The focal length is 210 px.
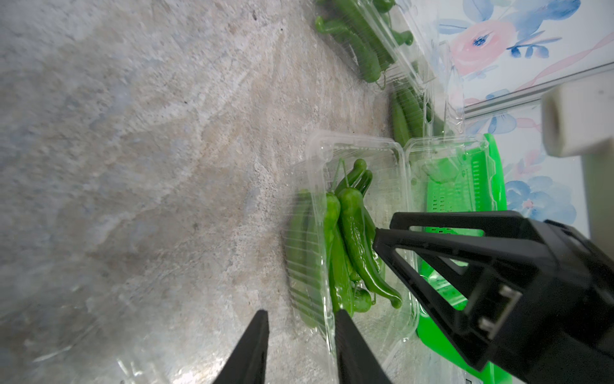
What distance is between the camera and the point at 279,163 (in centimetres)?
17.4

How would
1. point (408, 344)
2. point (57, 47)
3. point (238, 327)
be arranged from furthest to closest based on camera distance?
point (408, 344), point (238, 327), point (57, 47)

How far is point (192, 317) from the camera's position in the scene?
124 millimetres

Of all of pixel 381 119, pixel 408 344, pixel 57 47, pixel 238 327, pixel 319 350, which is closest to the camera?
pixel 57 47

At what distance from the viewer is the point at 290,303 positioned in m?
0.174

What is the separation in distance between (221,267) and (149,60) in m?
0.118

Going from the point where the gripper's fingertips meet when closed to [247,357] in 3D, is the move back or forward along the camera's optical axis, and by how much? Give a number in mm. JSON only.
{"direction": "back", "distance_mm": 29}

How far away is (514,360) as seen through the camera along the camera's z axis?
0.106 metres

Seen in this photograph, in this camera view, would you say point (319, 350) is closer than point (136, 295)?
No

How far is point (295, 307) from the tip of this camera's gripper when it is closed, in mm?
87

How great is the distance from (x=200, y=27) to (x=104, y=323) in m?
0.162

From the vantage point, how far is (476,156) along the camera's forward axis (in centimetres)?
34.8

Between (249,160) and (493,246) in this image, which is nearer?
(493,246)

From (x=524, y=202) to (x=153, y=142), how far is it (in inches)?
31.89

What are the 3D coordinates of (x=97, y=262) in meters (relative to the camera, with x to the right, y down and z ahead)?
(-0.094, 0.029, 0.099)

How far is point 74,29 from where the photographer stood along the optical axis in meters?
0.098

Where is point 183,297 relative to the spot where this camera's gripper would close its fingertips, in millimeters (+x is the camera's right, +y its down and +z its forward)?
(-67, 4, 27)

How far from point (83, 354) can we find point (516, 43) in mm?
768

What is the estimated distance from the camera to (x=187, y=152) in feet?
0.419

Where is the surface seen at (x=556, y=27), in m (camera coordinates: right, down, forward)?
(0.503, -0.312, 0.425)

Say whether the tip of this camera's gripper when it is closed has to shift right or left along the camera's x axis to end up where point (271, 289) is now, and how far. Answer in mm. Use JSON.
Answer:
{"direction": "left", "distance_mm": 23}

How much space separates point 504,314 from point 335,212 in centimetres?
10.0

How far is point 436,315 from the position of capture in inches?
5.10

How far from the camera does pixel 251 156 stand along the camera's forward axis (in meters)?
0.157

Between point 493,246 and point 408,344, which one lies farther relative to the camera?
point 408,344

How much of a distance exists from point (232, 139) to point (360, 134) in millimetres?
166

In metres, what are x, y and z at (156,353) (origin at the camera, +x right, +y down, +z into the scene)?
(-0.076, 0.077, 0.112)
